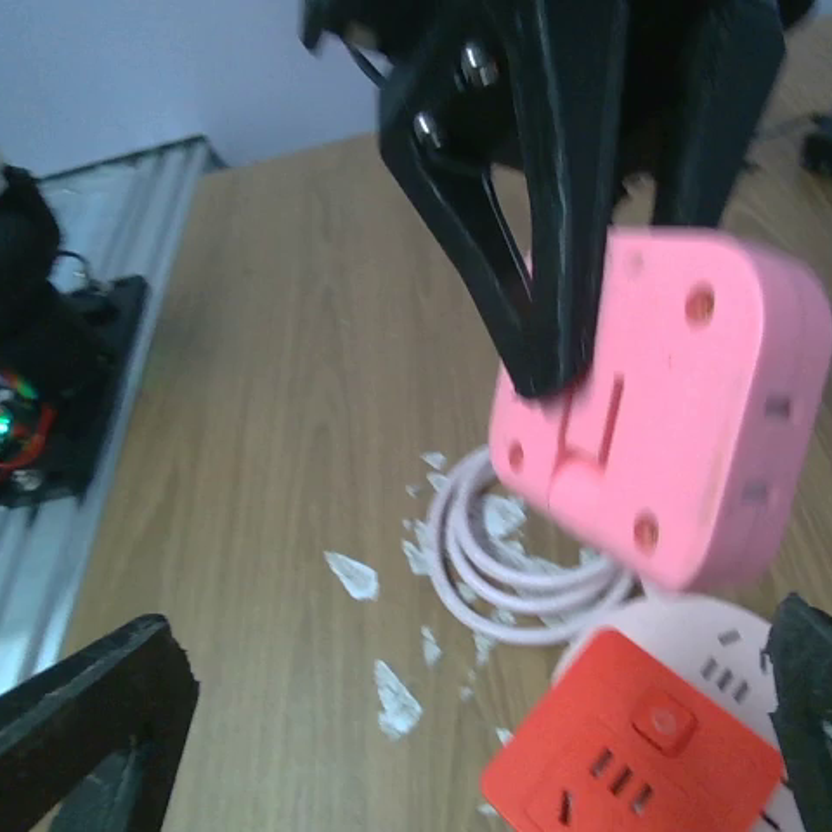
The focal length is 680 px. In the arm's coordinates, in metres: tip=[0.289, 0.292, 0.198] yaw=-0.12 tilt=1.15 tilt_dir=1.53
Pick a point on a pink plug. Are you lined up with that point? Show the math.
Pink plug: pixel (666, 460)
Where the gripper would land, going straight down: (551, 796)
Gap right in the image ≈ 0.030 m
Gap up in the image ≈ 0.028 m
Image right, in the arm's axes = (cos(yaw), sin(yaw)) = (cos(-0.12), sin(-0.12)) = (0.993, -0.120)
Image up, in the arm's axes = (-sin(yaw), cos(yaw)) = (0.120, 0.993)
Move = gap right × image right + gap up × image up = 0.030 × (0.993, -0.120) + 0.028 × (0.120, 0.993) = (0.033, 0.024) m
Target = tip + move = (0.289, 0.292) + (0.033, 0.024) = (0.322, 0.316) m
Length of the move = √(0.033² + 0.024²) = 0.041 m
Lined up (within 0.02 m)? 0.041 ≥ 0.02, so no
